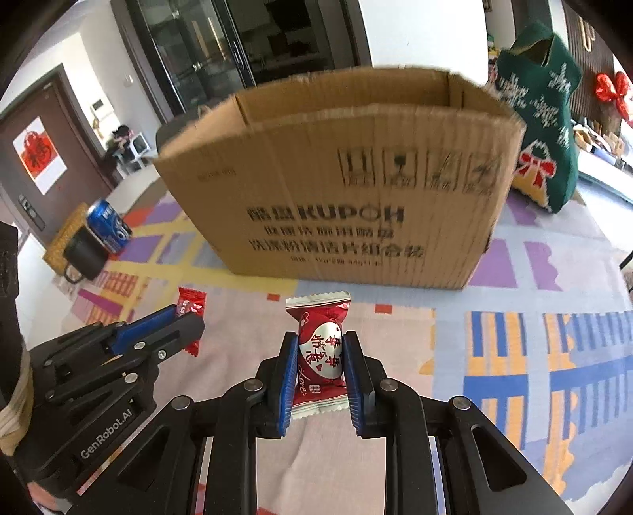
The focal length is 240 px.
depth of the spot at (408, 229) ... 0.14 metres
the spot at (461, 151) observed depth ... 0.09 metres
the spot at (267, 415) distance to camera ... 0.07 metres
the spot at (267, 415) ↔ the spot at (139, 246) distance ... 0.45 metres
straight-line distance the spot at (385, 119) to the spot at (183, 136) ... 0.17 metres
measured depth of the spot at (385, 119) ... 0.09 metres
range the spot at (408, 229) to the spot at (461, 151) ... 0.06 metres
